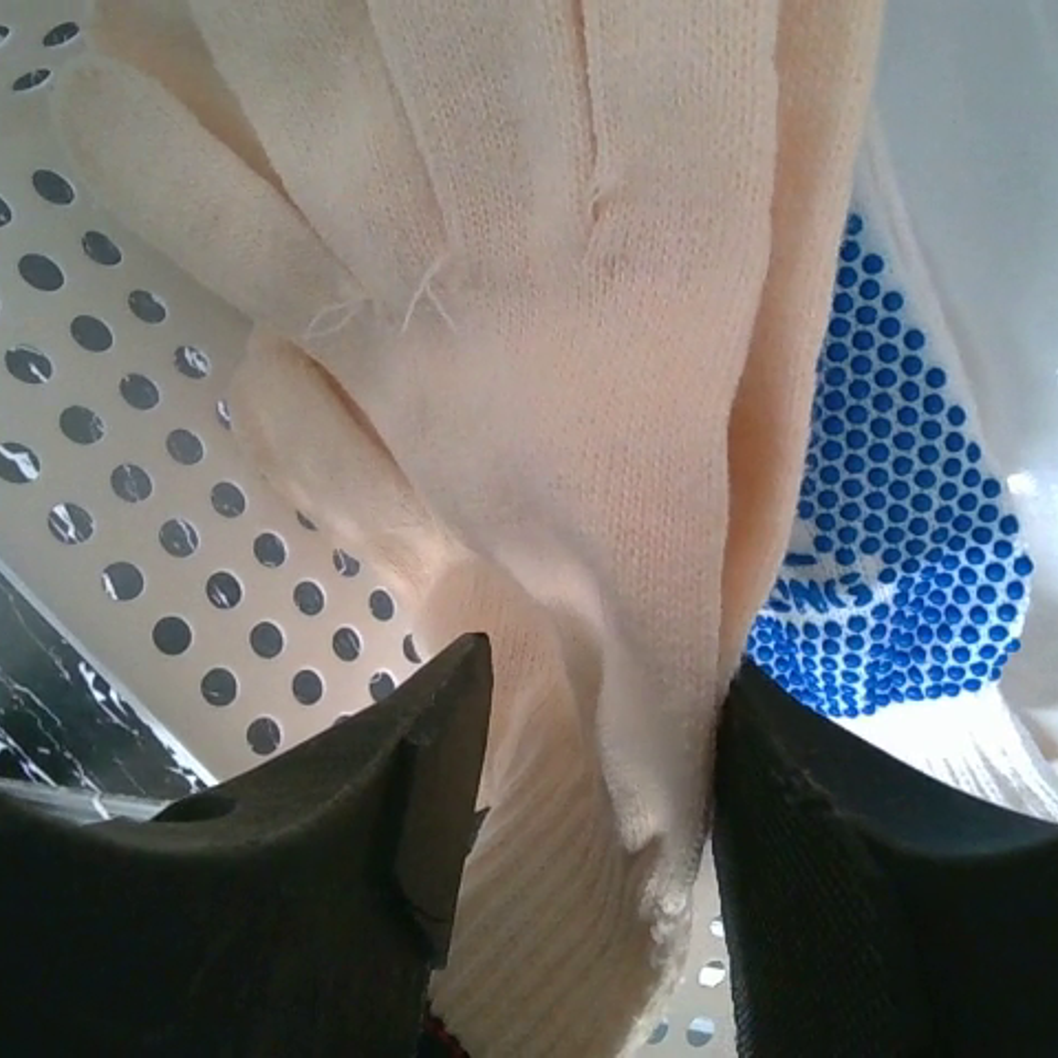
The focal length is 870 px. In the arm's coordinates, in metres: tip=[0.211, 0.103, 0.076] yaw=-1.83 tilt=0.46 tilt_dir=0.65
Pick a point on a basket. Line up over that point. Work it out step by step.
Basket: pixel (78, 441)
Going straight down, the gripper lands at: (593, 652)
Error right in the picture ≈ -0.115 m
Error up in the picture ≈ 0.017 m
Picture right, in the arm's axes = (cos(yaw), sin(yaw)) = (cos(-1.83), sin(-1.83)) = (-0.256, -0.967)
Picture up, in the arm's axes = (-sin(yaw), cos(yaw)) = (0.967, -0.256)
Move = error right × picture right + error up × picture up = -0.115 × (-0.256, -0.967) + 0.017 × (0.967, -0.256) = (0.046, 0.107) m
New position = tip + move = (0.211, 0.103) + (0.046, 0.107) = (0.257, 0.210) m
Distance to move = √(0.046² + 0.107²) = 0.116 m
Lined up already (within 0.02 m)? 0.116 ≥ 0.02, so no
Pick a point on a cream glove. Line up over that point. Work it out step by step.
Cream glove: pixel (563, 375)
Going straight down, the gripper lands at: (593, 652)
Error right in the picture ≈ -0.002 m
Error up in the picture ≈ 0.052 m
Picture right, in the arm's axes = (cos(yaw), sin(yaw)) = (cos(-1.83), sin(-1.83)) = (-0.256, -0.967)
Picture up, in the arm's axes = (-sin(yaw), cos(yaw)) = (0.967, -0.256)
Move = error right × picture right + error up × picture up = -0.002 × (-0.256, -0.967) + 0.052 × (0.967, -0.256) = (0.051, -0.011) m
New position = tip + move = (0.211, 0.103) + (0.051, -0.011) = (0.262, 0.092) m
Distance to move = √(0.051² + (-0.011)²) = 0.052 m
Lined up already (within 0.02 m)? 0.052 ≥ 0.02, so no
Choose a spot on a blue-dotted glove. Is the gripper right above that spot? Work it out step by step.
Blue-dotted glove: pixel (893, 530)
Going straight down, the gripper lands at: (593, 652)
Error right in the picture ≈ 0.044 m
Error up in the picture ≈ 0.021 m
Picture right, in the arm's axes = (cos(yaw), sin(yaw)) = (cos(-1.83), sin(-1.83)) = (-0.256, -0.967)
Picture up, in the arm's axes = (-sin(yaw), cos(yaw)) = (0.967, -0.256)
Move = error right × picture right + error up × picture up = 0.044 × (-0.256, -0.967) + 0.021 × (0.967, -0.256) = (0.009, -0.048) m
New position = tip + move = (0.211, 0.103) + (0.009, -0.048) = (0.220, 0.055) m
Distance to move = √(0.009² + (-0.048)²) = 0.049 m
Lined up (within 0.02 m)? 0.049 ≥ 0.02, so no
